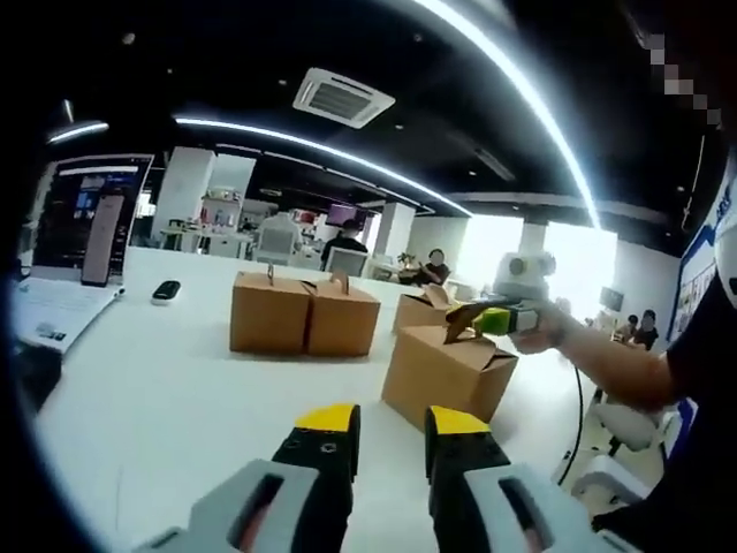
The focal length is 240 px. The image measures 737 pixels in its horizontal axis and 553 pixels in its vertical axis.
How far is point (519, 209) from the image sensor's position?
419.3 centimetres

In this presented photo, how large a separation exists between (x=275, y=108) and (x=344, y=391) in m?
3.530

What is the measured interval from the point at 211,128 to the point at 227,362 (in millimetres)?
4730

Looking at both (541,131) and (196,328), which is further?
(541,131)

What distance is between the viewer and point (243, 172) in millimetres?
3061

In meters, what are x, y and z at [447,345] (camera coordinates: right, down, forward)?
(0.055, 0.044, 0.212)

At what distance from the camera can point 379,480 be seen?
0.443ft

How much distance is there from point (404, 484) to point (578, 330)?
12.41 inches

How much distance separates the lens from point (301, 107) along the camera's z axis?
2.006 meters

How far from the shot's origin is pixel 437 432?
8.4cm

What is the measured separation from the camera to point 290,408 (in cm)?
18.9

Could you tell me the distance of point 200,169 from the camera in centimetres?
312.3

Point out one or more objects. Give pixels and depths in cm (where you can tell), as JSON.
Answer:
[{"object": "laptop", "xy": [81, 248]}, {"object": "white bench", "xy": [173, 402]}, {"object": "opened paper box", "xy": [447, 371], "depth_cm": 19.0}, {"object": "mouse", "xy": [166, 293]}]

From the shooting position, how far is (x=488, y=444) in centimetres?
7.0

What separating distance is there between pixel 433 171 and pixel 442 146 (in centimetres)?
94.0

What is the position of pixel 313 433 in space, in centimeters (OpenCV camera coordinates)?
(-2.7, 5.1, 7.8)

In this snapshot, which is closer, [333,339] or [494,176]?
[333,339]

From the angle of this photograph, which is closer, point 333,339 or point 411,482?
point 411,482
